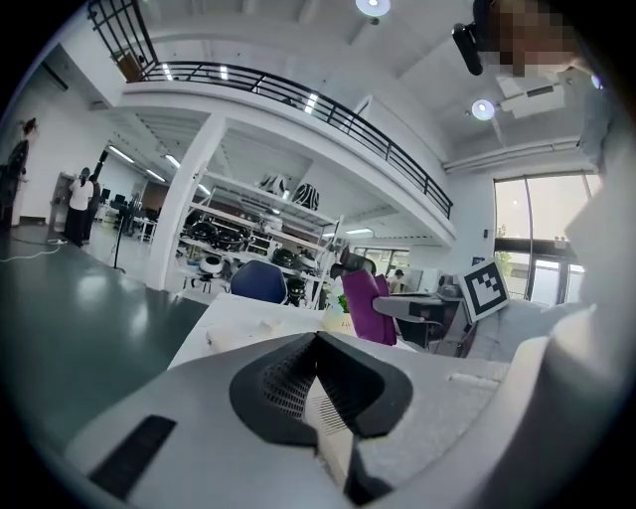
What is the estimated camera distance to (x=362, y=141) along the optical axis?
2232 millimetres

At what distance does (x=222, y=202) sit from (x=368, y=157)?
5.899m

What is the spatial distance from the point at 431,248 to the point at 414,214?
1.826 metres

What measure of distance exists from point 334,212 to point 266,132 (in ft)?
9.869

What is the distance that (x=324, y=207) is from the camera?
4.172 meters

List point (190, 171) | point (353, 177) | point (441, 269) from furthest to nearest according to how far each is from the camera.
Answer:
point (441, 269)
point (353, 177)
point (190, 171)

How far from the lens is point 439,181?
308.0 centimetres

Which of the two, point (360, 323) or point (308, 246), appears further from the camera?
point (308, 246)

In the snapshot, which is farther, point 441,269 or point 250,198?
point 441,269

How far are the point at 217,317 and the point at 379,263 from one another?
5435 millimetres

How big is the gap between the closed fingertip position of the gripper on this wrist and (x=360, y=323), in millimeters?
159

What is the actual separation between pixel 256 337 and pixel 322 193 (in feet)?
11.511

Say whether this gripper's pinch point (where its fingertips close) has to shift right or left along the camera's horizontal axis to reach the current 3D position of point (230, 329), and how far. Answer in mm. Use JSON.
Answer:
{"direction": "left", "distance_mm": 218}

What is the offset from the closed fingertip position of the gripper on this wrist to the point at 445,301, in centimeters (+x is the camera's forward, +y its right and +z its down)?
(4.8, 16.3, 0.6)

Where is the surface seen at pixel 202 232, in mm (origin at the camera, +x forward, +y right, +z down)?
(1603, -1411, -311)

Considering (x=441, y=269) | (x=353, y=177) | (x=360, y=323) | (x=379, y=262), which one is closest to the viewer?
(x=360, y=323)

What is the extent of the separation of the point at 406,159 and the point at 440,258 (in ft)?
8.432

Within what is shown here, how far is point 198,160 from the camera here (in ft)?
4.319

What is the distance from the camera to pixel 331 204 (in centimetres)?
385.0

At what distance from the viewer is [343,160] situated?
1884 millimetres

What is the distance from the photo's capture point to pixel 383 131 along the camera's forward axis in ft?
8.032

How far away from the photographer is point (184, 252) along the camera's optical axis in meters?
3.486

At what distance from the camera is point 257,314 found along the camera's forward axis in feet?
1.497

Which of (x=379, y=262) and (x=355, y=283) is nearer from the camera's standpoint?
(x=355, y=283)

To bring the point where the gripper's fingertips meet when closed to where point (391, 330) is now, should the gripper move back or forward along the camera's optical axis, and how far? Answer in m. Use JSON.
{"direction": "forward", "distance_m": 0.107}

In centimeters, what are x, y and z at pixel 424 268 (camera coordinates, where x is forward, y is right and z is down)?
(336.5, 278.6, 30.3)

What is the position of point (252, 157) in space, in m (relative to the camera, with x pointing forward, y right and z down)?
(2.673, -1.310, -2.076)
